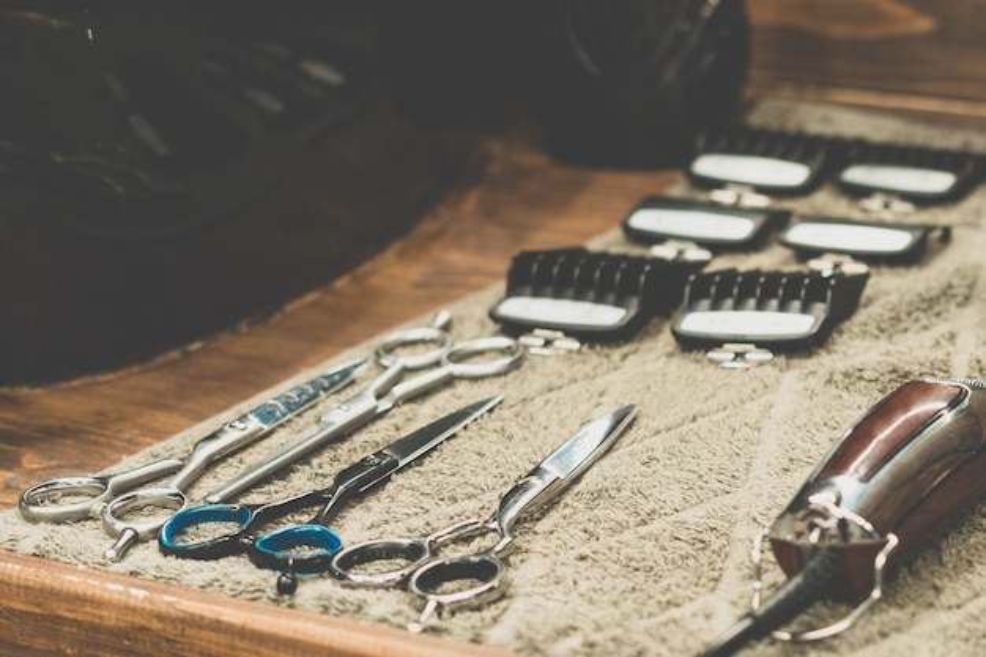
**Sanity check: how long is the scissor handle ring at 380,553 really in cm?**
3.2

